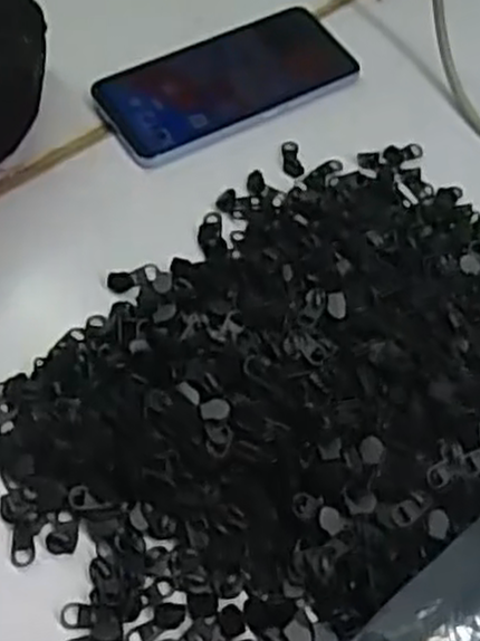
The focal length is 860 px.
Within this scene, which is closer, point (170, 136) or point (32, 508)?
point (32, 508)

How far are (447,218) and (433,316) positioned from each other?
0.097 metres

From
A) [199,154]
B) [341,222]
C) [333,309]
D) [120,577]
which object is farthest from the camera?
[199,154]

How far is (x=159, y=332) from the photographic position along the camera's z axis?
43.1 centimetres

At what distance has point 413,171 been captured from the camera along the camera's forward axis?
1.702 feet

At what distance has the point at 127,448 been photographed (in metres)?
0.402

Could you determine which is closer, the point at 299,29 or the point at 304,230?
the point at 304,230

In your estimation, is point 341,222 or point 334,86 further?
point 334,86

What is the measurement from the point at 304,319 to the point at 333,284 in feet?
0.095

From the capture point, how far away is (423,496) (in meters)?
0.386

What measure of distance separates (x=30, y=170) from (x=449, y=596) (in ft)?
1.136

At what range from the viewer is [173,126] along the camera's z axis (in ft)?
1.735

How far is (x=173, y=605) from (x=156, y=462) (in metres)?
0.063

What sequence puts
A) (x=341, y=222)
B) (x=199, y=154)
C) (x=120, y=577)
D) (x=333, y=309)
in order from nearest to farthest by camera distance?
(x=120, y=577) → (x=333, y=309) → (x=341, y=222) → (x=199, y=154)

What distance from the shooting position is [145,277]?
1.553ft

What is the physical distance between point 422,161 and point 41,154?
0.756ft

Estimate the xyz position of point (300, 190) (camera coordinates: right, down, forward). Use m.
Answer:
(0.036, -0.076, 0.501)

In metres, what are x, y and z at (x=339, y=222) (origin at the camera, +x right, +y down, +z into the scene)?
(0.055, -0.054, 0.474)

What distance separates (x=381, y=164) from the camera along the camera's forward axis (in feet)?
1.722

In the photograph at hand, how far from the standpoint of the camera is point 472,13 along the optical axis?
0.582 meters

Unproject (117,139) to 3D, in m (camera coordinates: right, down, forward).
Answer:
(-0.073, -0.110, 0.528)

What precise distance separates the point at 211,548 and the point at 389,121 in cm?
29.1

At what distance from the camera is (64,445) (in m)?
0.405
